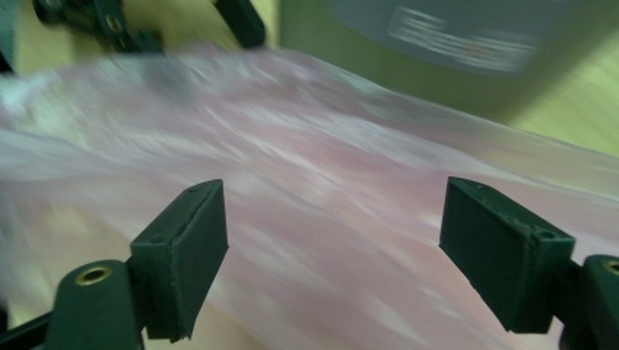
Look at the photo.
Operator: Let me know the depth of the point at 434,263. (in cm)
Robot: 16.2
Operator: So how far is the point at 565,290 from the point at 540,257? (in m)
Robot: 0.008
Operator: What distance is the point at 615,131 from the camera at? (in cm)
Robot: 24.4
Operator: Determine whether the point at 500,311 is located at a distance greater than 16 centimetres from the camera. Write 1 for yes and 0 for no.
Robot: 0
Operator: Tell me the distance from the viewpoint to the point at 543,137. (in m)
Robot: 0.226
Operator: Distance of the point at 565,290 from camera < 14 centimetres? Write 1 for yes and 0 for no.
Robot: 1
